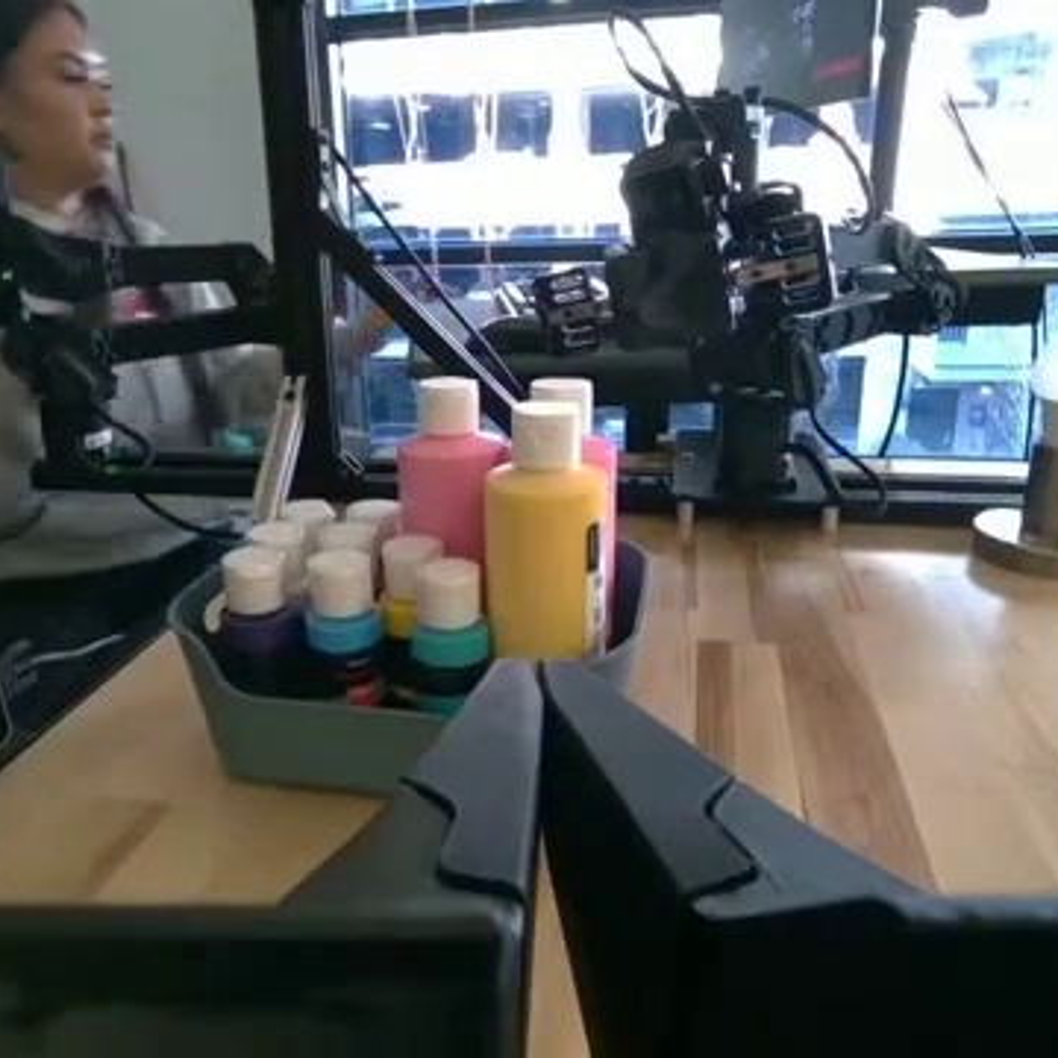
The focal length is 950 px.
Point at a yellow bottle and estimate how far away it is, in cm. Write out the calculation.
Position in the image: (548, 509)
Edges: (489, 530), (601, 530)
Size in the image = 601 - 489 = 112 px
Real size ~ 4.4 cm
Depth = focal length * real size / size in the image = 950 * 4.4 / 112 = 37.3 cm
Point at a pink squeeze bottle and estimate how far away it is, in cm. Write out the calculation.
Position in the image: (451, 456)
Edges: (434, 535), (468, 380)
Size in the image = sqrt((468 - 434)**2 + (535 - 380)**2) = 159 px
Real size ~ 7.1 cm
Depth = focal length * real size / size in the image = 950 * 7.1 / 159 = 42.4 cm
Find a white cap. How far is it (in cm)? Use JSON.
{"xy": [451, 577], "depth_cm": 38.8}
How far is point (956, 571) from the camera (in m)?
0.58
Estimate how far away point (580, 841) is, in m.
0.08
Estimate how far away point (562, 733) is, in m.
0.09
